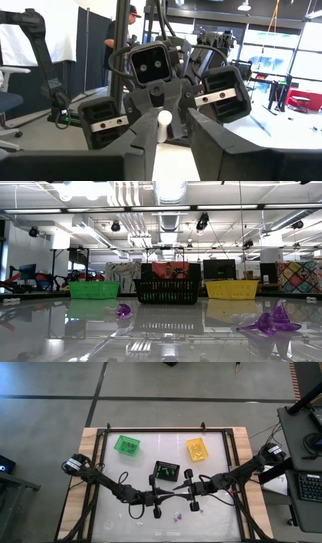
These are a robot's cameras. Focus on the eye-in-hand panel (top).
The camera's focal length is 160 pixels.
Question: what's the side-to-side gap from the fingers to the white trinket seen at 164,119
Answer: Measured sideways from the fingers, the position of the white trinket seen at 164,119 is 0.7 cm to the left.

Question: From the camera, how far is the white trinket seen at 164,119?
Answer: The white trinket seen at 164,119 is at a depth of 10.5 cm.

